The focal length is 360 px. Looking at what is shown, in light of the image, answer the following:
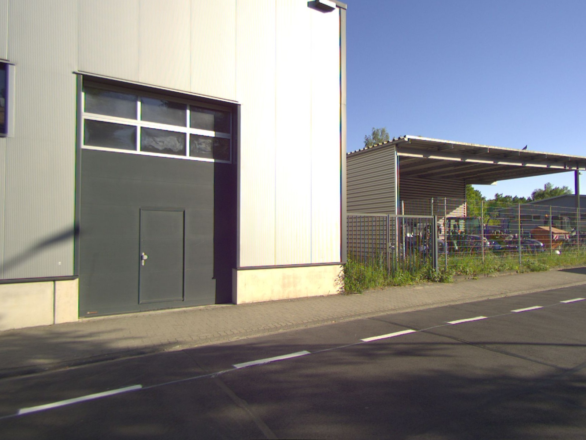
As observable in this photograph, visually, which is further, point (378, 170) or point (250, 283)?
point (378, 170)

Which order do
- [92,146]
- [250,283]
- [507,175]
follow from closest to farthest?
[92,146]
[250,283]
[507,175]

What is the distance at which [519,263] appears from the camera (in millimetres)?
14825

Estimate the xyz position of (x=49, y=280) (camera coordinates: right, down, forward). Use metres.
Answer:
(-4.15, 1.00, 6.11)

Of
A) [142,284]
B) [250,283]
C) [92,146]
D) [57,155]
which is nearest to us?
[57,155]

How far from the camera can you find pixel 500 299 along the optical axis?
833 centimetres

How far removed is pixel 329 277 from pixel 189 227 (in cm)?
371

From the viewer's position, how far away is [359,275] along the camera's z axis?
34.5ft

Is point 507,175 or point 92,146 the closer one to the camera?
point 92,146

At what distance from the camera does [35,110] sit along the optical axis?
19.9ft

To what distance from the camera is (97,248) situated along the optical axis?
6.76 m

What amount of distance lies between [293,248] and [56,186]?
4.91 metres

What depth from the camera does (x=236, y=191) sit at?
7912 millimetres

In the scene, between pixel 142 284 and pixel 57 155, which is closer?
pixel 57 155

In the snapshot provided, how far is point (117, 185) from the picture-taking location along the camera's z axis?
274 inches

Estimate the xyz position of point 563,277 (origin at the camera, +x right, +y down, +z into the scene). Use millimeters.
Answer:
(9369, 1901, 12568)

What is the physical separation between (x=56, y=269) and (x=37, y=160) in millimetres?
1811

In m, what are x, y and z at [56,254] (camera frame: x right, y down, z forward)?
(-4.08, 0.57, 6.21)

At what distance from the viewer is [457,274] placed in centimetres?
1198

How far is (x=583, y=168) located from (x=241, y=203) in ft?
78.9

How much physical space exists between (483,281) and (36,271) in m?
11.7

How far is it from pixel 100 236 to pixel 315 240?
4.76 m

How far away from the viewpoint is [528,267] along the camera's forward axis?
14.3 metres
